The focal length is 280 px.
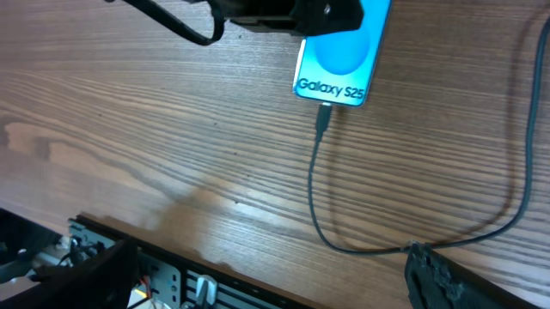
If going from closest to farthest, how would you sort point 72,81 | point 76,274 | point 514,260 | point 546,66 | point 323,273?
point 76,274, point 546,66, point 514,260, point 323,273, point 72,81

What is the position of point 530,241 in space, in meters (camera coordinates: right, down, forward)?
(0.219, 0.075, 0.234)

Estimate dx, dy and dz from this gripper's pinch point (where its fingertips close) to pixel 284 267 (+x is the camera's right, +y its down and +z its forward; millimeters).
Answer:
(15, 102, 240)

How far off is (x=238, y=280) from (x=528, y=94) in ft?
1.17

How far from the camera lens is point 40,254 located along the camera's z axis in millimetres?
2089

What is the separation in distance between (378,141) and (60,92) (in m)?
0.47

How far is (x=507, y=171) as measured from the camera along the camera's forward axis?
0.23 m

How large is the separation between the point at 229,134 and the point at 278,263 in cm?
16.7

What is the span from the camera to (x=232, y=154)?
332mm

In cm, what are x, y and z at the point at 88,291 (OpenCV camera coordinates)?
(-4.7, 3.5, 7.1)

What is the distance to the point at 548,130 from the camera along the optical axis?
0.708 feet

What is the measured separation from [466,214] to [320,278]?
165mm

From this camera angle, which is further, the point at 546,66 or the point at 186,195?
the point at 186,195

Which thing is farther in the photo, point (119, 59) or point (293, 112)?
point (119, 59)

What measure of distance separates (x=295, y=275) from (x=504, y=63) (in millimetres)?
290

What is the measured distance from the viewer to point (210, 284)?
356 millimetres

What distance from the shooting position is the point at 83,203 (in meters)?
0.47

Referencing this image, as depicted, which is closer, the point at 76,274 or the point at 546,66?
the point at 76,274

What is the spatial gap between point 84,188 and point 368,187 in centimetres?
44.3

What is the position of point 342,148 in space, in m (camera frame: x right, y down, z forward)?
(0.071, -0.006, 0.281)

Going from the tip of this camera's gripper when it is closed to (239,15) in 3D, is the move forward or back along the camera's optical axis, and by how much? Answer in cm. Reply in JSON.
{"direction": "forward", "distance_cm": 8.7}

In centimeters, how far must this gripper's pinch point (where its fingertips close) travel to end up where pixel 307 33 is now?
14.6

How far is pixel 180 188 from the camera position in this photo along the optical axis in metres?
0.37

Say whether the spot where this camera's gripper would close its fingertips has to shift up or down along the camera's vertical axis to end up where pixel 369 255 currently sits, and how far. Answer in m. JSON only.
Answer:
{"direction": "down", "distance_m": 0.072}

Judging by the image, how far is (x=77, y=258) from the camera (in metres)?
0.45

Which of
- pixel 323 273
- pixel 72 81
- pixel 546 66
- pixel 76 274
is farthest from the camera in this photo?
pixel 72 81

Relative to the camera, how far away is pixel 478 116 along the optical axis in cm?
23.2
